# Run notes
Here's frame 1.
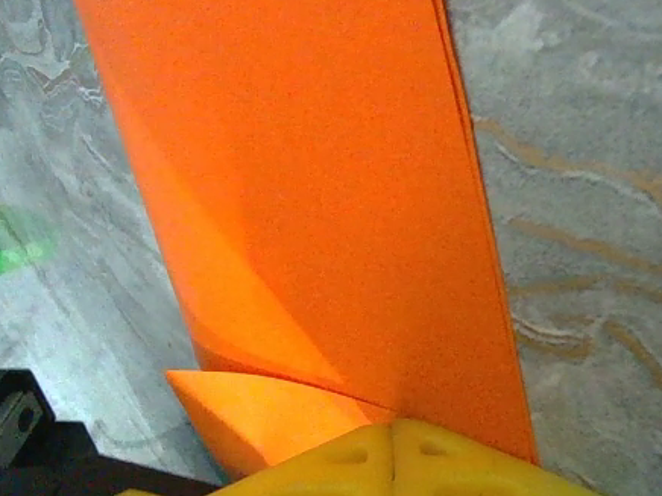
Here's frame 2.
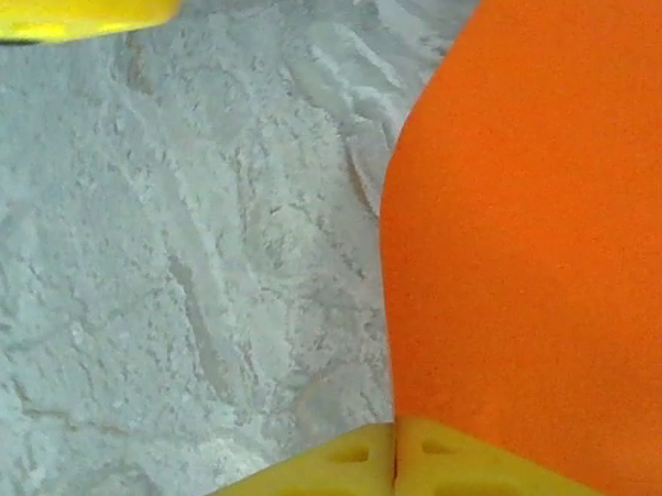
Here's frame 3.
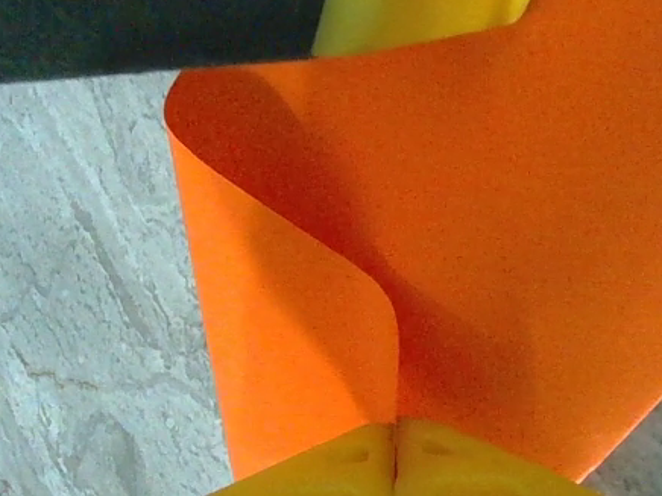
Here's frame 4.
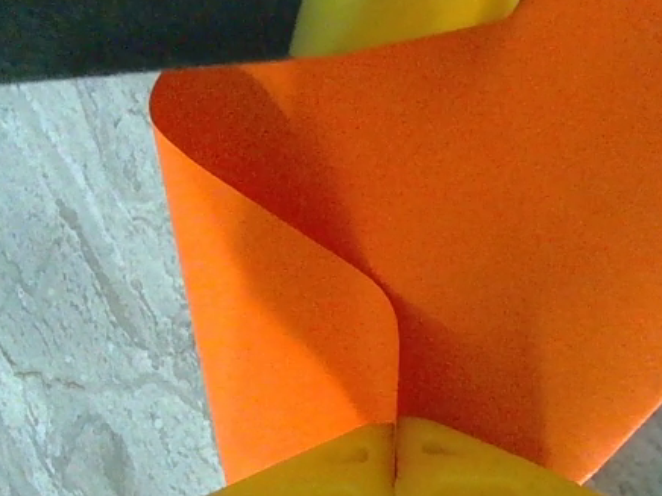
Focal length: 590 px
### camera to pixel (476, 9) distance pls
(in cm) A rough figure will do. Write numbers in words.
seven centimetres

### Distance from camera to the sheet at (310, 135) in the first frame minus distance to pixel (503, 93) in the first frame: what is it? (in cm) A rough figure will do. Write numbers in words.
three centimetres

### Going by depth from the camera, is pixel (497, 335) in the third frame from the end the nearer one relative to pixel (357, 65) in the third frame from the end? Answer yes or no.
yes

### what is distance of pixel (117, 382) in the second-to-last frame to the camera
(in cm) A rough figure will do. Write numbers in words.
sixteen centimetres

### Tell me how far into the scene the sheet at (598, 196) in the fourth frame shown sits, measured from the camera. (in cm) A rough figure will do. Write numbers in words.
seven centimetres

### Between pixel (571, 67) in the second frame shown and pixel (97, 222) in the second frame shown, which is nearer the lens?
pixel (571, 67) in the second frame shown

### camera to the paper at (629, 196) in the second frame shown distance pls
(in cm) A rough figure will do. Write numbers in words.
thirteen centimetres

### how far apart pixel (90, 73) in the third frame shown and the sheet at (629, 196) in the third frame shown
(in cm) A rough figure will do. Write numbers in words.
six centimetres

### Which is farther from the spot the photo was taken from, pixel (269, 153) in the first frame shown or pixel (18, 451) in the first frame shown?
pixel (18, 451) in the first frame shown

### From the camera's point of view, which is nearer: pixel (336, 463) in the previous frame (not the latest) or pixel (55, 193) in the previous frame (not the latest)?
pixel (336, 463) in the previous frame (not the latest)

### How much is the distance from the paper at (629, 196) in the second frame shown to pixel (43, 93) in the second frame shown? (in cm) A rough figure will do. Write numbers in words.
twenty centimetres

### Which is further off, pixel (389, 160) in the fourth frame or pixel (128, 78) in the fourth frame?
pixel (128, 78) in the fourth frame

